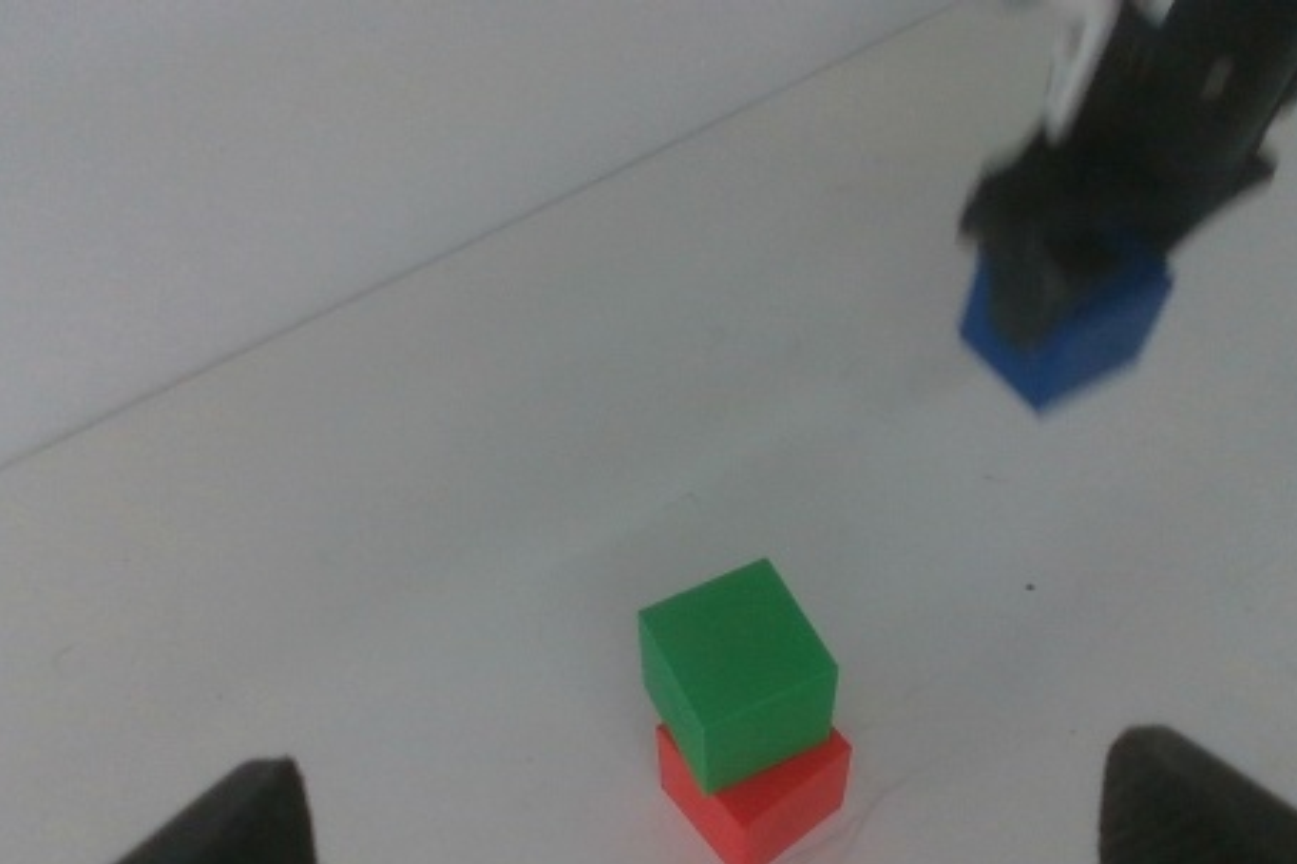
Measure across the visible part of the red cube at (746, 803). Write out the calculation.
Actual size ≈ 6.0 cm
Endpoints: (677, 801), (837, 807)
Size in pixels = √((837 - 677)² + (807 - 801)²) = 160 px
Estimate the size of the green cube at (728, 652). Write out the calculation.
Actual size ≈ 6.6 cm
Endpoints: (696, 587), (781, 758)
Size in pixels = √((781 - 696)² + (758 - 587)²) = 191 px
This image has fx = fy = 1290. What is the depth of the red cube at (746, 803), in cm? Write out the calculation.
Distance = focal length × actual size / size in pixels = 1290 × 6.0 / 160 = 48.4 cm
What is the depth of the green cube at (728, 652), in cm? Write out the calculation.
Distance = focal length × actual size / size in pixels = 1290 × 6.6 / 191 = 44.6 cm
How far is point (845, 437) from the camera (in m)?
0.619
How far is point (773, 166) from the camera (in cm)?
74.7
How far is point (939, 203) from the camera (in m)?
0.715
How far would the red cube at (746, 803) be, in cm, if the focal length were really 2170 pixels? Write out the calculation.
Distance = focal length × actual size / size in pixels = 2170 × 6.0 / 160 = 81.4 cm
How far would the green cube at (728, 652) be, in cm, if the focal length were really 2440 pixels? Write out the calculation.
Distance = focal length × actual size / size in pixels = 2440 × 6.6 / 191 = 84.3 cm
